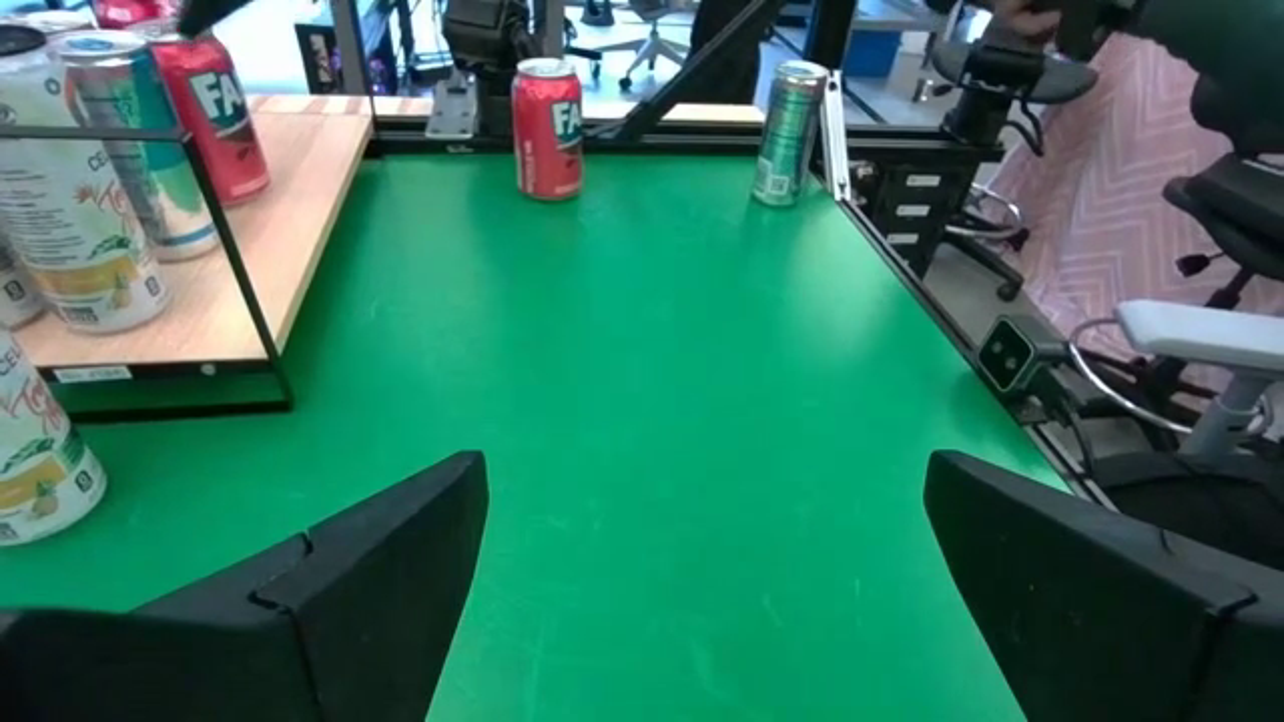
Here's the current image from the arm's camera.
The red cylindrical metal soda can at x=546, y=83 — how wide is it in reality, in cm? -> 6.3 centimetres or so.
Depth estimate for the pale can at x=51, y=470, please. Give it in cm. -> Close to 31.8 centimetres.
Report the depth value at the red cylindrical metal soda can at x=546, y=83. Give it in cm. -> Roughly 58.6 centimetres.
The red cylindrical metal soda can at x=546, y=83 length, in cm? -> Estimated 12.9 centimetres.
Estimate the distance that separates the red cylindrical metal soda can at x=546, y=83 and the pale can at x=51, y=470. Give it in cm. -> Roughly 45.7 centimetres in a straight line.
